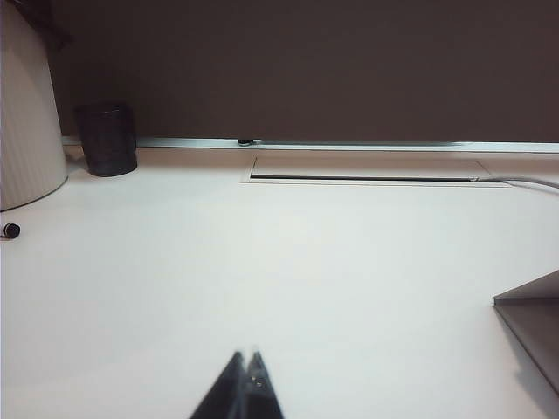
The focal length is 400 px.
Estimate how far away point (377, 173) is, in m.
0.611
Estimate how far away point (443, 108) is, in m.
0.655
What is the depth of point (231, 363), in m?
0.289
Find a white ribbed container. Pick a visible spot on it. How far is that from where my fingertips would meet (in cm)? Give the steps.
Where the fingertips would meet: at (248, 369), depth ~ 9.5 cm
White ribbed container: at (26, 113), depth ~ 48.4 cm
Forward = object depth - fingertip depth = 48.4 - 9.5 = 38.9 cm
Right of the fingertips ~ -30.7 cm
Down from the fingertips ~ -15.7 cm
Total distance = sqrt(forward**2 + right**2 + down**2) = sqrt(38.9**2 + (-30.7)**2 + (-15.7)**2) = 52.0 cm
